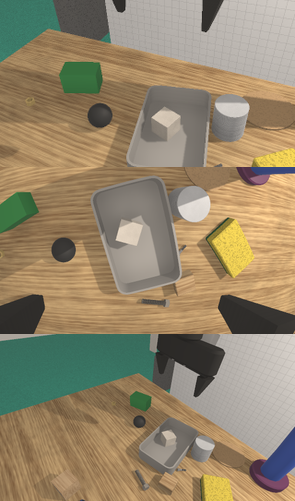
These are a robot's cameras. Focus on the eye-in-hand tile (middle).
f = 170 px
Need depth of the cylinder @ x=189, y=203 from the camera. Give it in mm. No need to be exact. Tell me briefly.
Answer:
Looks like 241 millimeters.
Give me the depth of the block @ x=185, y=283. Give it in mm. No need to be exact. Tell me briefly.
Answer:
About 313 millimeters.
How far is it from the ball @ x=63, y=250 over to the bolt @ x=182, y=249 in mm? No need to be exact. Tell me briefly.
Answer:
It's about 205 millimeters.
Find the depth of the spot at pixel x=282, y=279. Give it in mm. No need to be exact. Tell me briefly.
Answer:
Estimated at 393 millimeters.
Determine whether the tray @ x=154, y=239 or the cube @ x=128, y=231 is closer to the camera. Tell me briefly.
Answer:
Going with the cube.
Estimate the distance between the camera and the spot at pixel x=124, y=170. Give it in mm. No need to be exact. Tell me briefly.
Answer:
268 millimeters or so.
